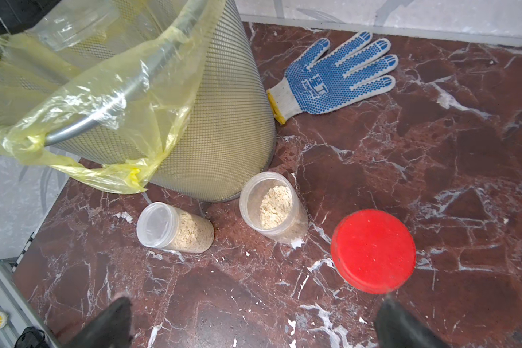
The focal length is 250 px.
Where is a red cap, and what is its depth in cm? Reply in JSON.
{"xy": [373, 247], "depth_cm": 21.7}
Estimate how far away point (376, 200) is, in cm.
34.9
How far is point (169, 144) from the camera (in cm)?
21.2
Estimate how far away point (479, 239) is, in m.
0.299
